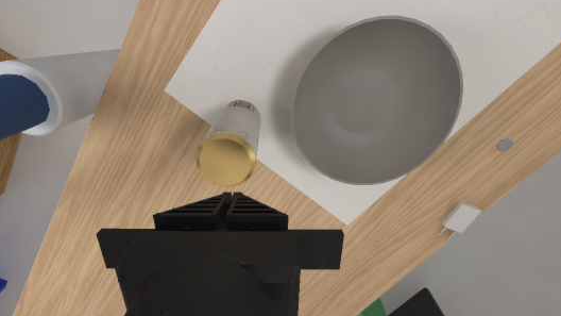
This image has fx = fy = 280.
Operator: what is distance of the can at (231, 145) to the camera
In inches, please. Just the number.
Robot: 9.2
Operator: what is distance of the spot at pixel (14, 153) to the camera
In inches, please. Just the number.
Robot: 51.6
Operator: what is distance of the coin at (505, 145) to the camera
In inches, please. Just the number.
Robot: 15.2
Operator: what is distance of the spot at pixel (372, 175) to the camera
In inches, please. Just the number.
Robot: 14.0
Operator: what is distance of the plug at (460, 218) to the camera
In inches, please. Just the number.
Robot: 16.5
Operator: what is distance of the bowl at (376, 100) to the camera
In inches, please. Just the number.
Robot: 14.0
